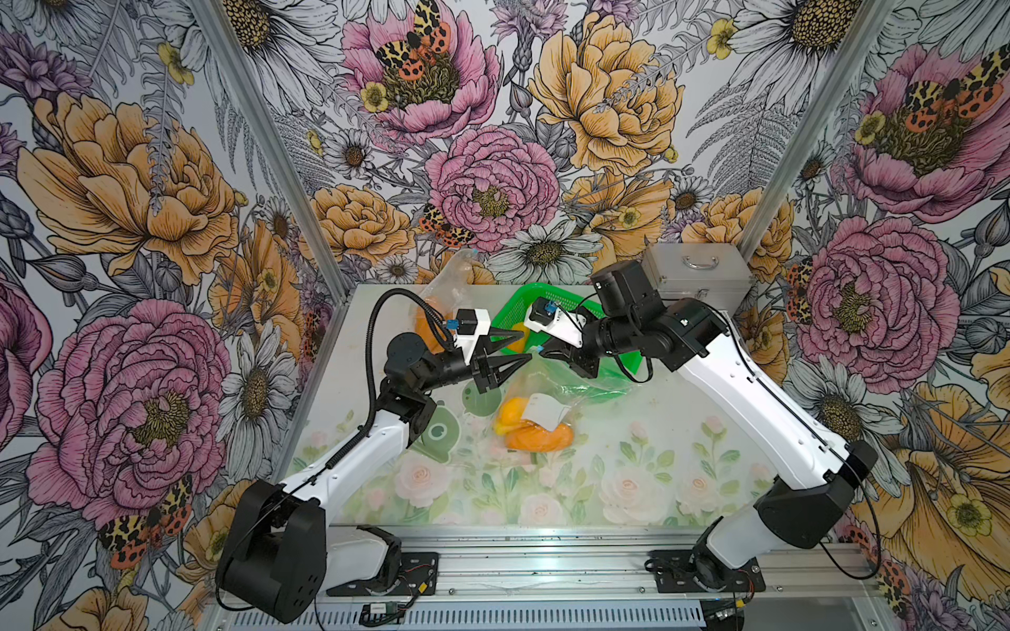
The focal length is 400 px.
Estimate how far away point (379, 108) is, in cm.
86.7
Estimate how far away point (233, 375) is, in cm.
80.4
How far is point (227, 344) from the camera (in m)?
0.783
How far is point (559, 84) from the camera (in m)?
0.838
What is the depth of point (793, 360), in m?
0.970
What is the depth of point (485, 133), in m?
0.909
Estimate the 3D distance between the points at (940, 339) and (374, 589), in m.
1.042
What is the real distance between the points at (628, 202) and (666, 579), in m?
0.854
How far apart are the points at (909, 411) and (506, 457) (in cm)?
74.7
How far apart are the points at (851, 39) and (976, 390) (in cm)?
66.4
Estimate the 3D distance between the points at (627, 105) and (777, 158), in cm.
40.2
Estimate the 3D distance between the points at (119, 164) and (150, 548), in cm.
57.7
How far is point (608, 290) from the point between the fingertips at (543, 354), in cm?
19.9
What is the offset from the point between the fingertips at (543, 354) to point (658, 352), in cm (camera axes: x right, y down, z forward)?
12.7, -1.6, -20.7
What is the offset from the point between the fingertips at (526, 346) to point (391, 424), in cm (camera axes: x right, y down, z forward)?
-19.8, 10.6, -10.8
